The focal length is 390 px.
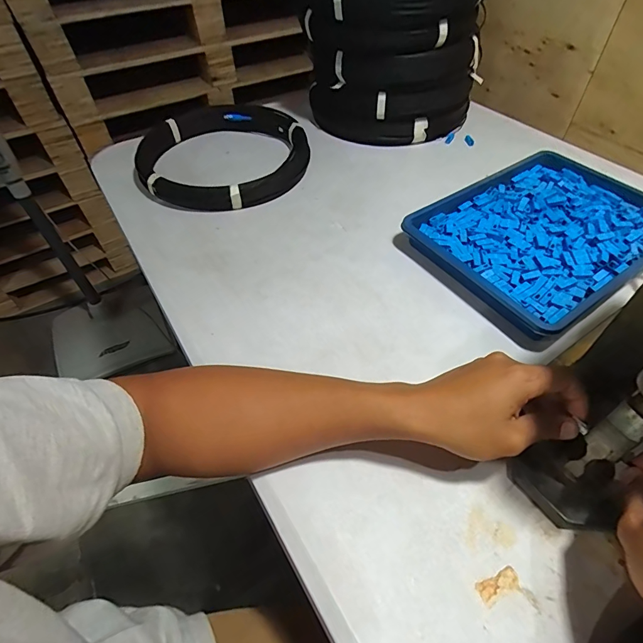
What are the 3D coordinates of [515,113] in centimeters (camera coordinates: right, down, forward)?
(43.5, -46.6, 86.3)

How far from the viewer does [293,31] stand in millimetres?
1297

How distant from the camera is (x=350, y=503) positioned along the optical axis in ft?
1.070

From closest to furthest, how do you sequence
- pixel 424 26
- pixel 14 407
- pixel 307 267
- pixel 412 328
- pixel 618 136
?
pixel 14 407 < pixel 412 328 < pixel 307 267 < pixel 424 26 < pixel 618 136

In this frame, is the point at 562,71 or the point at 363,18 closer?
the point at 363,18

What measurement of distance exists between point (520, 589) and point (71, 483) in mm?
323

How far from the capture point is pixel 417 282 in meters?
0.495

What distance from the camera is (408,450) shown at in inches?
13.99

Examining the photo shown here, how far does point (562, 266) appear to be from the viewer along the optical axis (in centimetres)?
47.5

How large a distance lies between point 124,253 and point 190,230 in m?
1.087

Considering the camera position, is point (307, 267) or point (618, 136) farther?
point (618, 136)

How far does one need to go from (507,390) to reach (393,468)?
0.123 m

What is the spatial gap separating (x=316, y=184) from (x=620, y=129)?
0.586 m

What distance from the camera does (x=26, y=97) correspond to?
39.46 inches

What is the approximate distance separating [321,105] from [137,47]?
78.2 cm

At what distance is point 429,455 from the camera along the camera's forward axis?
354mm

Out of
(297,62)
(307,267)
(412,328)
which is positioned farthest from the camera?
(297,62)

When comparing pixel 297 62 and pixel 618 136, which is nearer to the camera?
pixel 618 136

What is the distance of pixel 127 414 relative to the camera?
29.1 cm

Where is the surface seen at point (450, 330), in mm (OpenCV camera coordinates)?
(148, 10, 443)

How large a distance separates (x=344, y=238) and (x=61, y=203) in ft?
3.808

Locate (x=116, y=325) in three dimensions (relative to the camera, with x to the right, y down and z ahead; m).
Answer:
(-0.677, 0.013, 1.295)

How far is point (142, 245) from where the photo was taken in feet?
1.805
